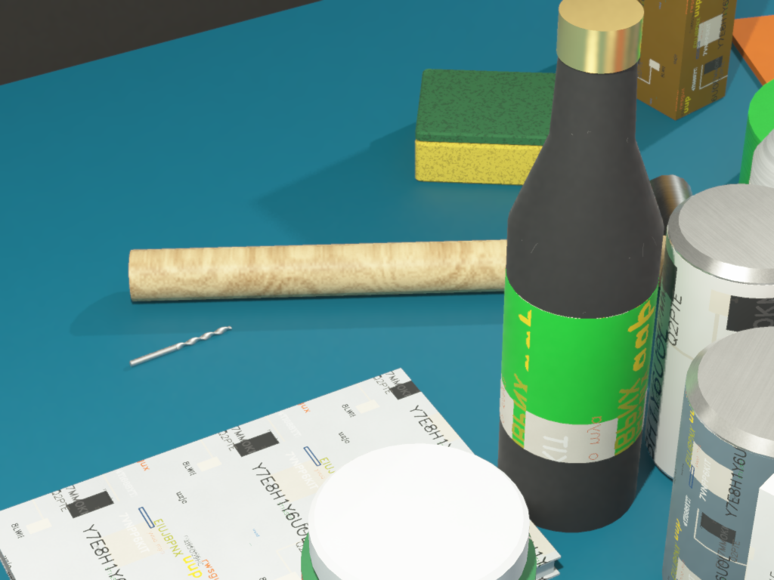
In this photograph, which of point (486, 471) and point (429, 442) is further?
point (429, 442)

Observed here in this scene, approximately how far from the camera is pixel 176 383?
2.742ft

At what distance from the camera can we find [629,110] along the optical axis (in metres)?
0.654

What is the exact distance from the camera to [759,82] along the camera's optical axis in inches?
40.98

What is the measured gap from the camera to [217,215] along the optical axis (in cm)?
94.1

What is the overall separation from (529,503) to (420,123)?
266mm

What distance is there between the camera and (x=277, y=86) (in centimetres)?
104.2

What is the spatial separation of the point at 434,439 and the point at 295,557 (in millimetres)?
91

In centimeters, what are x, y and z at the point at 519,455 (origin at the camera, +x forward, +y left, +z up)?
(74.5, -5.5, -6.8)

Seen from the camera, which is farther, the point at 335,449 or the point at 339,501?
the point at 335,449

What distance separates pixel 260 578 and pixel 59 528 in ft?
0.293

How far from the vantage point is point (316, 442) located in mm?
787

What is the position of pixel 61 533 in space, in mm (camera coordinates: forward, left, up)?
(745, 134, -100)

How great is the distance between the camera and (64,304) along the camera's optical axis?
2.896 feet

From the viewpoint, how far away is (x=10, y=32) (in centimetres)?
112.5

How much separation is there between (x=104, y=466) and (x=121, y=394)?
48 millimetres

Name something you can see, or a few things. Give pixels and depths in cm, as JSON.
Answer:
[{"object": "bottle", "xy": [582, 285], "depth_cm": 67.8}, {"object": "sponge", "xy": [481, 125], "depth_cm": 94.8}]

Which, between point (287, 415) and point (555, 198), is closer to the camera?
point (555, 198)
